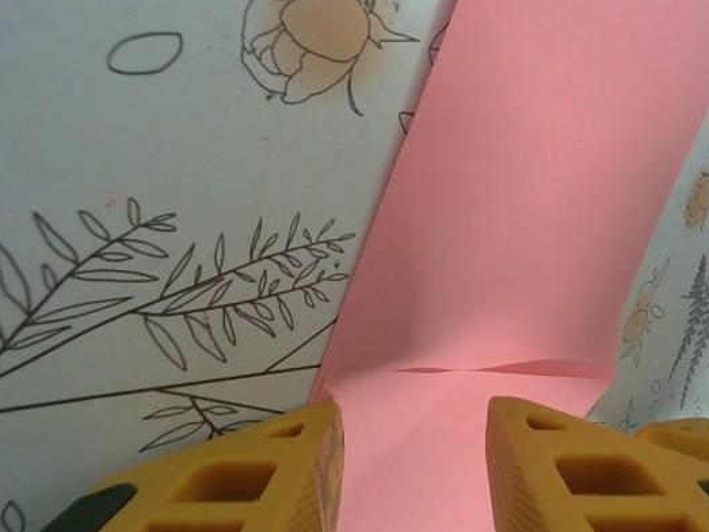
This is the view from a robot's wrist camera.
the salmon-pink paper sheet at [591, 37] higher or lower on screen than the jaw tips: higher
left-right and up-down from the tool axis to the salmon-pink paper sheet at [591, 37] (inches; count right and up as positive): 1.4, 2.4
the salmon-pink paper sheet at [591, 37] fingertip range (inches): 3.2
